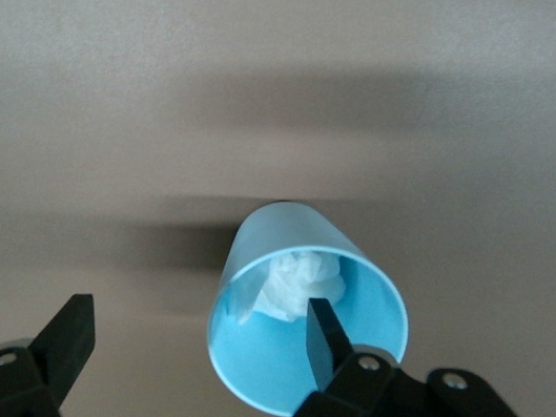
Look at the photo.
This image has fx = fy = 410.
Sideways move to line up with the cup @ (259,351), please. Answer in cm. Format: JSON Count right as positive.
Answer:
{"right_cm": 2.6}
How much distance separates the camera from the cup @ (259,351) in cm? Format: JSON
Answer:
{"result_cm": 18.9}
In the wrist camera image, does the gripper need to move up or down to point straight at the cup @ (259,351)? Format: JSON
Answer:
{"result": "down"}
